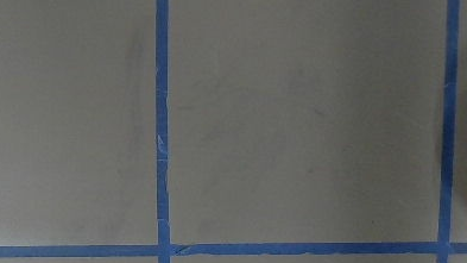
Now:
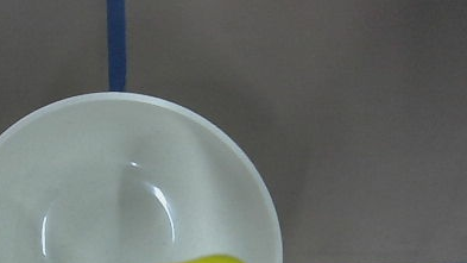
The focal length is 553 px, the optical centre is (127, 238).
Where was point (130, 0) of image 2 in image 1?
out of view
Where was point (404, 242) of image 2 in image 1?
[68, 230]
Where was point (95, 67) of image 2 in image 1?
out of view
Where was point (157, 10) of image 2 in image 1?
out of view
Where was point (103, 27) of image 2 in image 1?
out of view
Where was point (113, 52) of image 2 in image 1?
out of view
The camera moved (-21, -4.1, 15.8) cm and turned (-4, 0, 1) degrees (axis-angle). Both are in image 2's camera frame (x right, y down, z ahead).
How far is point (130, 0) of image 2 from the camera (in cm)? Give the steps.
In image 1: out of view, so can't triangulate
Depth ≈ 29.8 cm
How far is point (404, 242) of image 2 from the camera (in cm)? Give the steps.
In image 1: (68, 230)
Lens distortion: small
With the camera's turn undone = (68, 230) rotated by (4, 0, -1) degrees = (67, 192)
Parallax in x = 67 − 404 = -337 px
Pixels from centre = 67 − 127 = -60 px
Depth = (focal length × move right − pixels from centre × move ahead) ÷ parallax = (553 × (-21) − (-60) × 15.8) ÷ (-337) = (-11613 − (-948)) ÷ (-337) = -10665 ÷ (-337) = 31.6 cm
